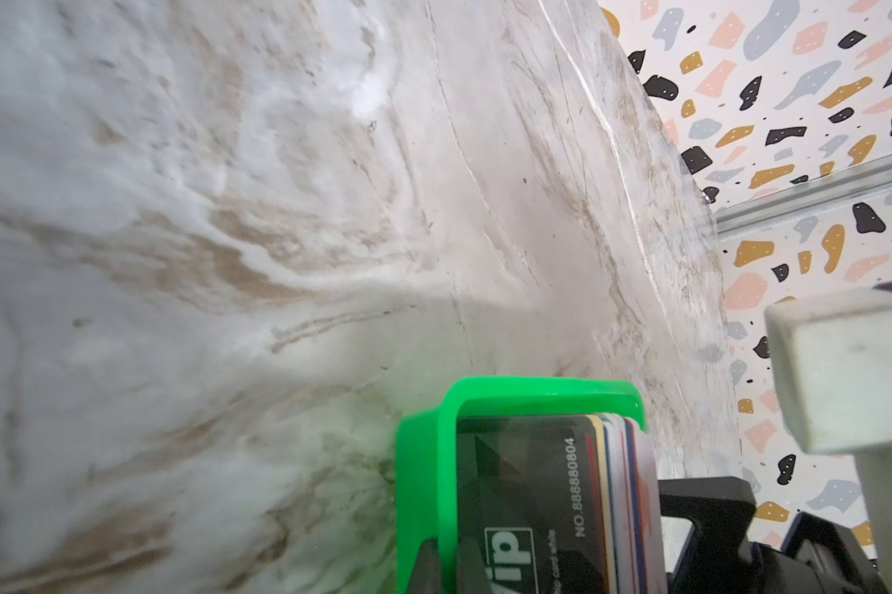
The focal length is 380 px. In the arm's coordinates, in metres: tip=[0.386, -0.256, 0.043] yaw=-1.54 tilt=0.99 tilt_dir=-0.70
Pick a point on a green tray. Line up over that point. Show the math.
Green tray: at (489, 395)
Where the gripper would land: (368, 543)
Gap right in the image ~ 0.008 m
Gap up in the image ~ 0.040 m
Image right, in the arm's axes = (cos(yaw), sin(yaw)) = (cos(-1.54), sin(-1.54)) = (0.031, -1.000)
Image up, in the arm's axes = (-sin(yaw), cos(yaw)) = (1.000, 0.031)
Move = gap right * image right + gap up * image up = 0.008 * (0.031, -1.000) + 0.040 * (1.000, 0.031) = (0.040, -0.007) m
Goal = tip + move = (0.386, -0.256) + (0.040, -0.007) = (0.426, -0.263) m
Length of the move = sqrt(0.040**2 + (-0.007)**2) = 0.041 m
Lined up before moving (within 0.02 m)? 0.041 >= 0.02, so no
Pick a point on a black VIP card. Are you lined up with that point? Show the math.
Black VIP card: at (527, 460)
Where the gripper would land: (368, 543)
Gap right in the image ~ 0.035 m
Gap up in the image ~ 0.023 m
Image right, in the arm's axes = (cos(yaw), sin(yaw)) = (cos(-1.54), sin(-1.54)) = (0.031, -1.000)
Image up, in the arm's axes = (-sin(yaw), cos(yaw)) = (1.000, 0.031)
Move = gap right * image right + gap up * image up = 0.035 * (0.031, -1.000) + 0.023 * (1.000, 0.031) = (0.024, -0.034) m
Goal = tip + move = (0.386, -0.256) + (0.024, -0.034) = (0.410, -0.290) m
Length of the move = sqrt(0.024**2 + (-0.034)**2) = 0.042 m
Lined up (within 0.02 m)? 0.042 >= 0.02, so no
